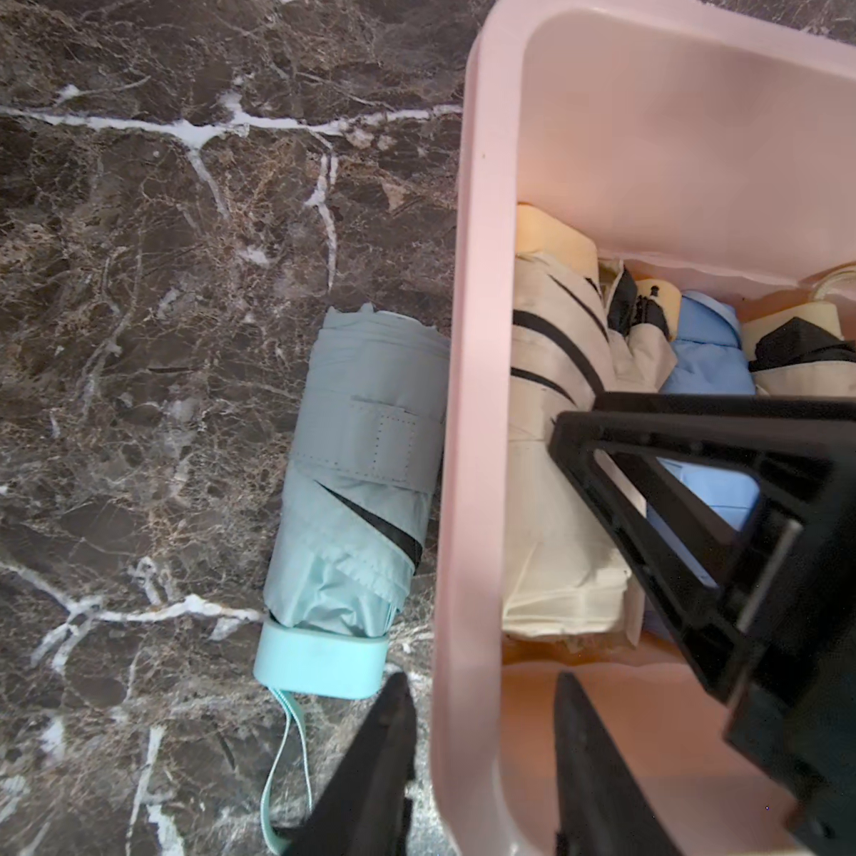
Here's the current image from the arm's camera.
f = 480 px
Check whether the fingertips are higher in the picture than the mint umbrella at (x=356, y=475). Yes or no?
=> No
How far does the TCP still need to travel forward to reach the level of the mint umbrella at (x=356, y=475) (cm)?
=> Approx. 10.9 cm
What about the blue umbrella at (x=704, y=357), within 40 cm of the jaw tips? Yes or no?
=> Yes
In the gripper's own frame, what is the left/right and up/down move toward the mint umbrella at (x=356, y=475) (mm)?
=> Left: 53 mm / down: 20 mm
